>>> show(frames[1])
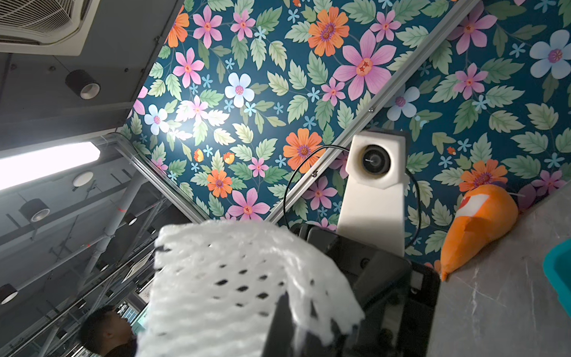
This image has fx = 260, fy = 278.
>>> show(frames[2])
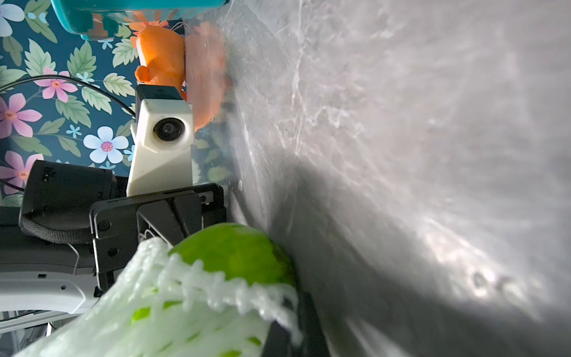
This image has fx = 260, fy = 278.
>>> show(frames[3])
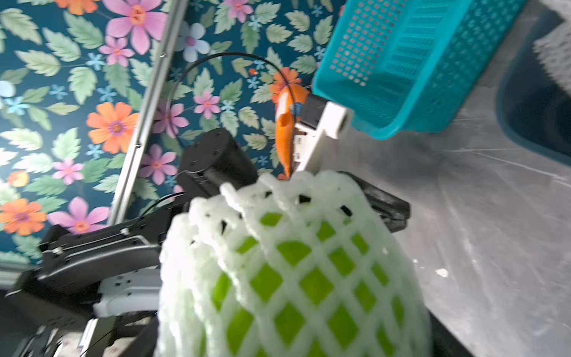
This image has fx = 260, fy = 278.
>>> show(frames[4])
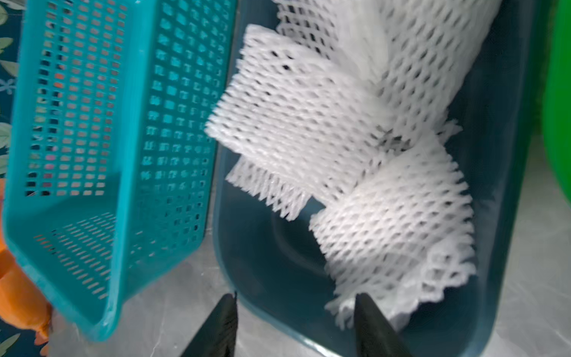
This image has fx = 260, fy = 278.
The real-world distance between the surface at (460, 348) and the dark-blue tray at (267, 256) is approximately 0.135 metres.
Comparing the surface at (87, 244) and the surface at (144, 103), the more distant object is the surface at (87, 244).
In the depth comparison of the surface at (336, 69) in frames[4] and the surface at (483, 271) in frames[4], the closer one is the surface at (483, 271) in frames[4].
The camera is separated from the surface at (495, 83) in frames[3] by 0.289 metres.
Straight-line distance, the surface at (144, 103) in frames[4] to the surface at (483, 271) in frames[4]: 0.212 metres.
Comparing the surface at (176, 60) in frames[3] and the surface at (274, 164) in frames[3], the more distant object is the surface at (274, 164) in frames[3].
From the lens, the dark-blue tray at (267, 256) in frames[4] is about 0.213 metres away.
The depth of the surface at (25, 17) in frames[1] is 1.256 metres.
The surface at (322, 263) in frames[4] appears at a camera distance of 0.211 metres.
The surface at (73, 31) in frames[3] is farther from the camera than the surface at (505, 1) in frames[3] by 0.282 metres.
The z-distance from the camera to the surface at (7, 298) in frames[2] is 0.276 metres.
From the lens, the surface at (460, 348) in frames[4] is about 0.114 metres away.
